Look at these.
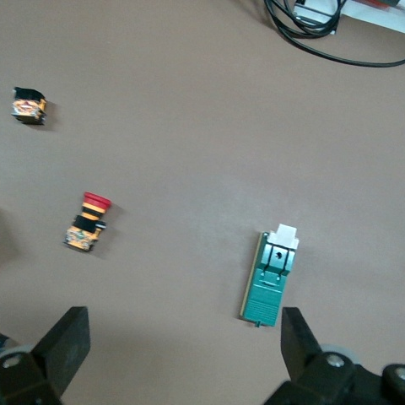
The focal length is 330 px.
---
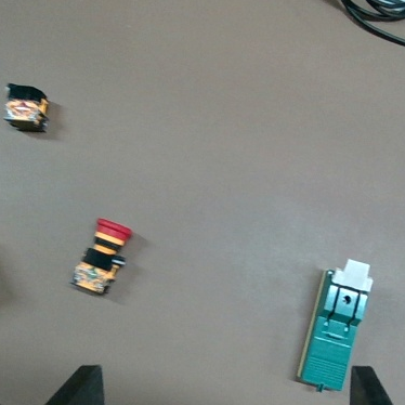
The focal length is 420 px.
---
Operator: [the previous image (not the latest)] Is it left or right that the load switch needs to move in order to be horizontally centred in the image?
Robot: Left
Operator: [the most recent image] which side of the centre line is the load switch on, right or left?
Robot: Right
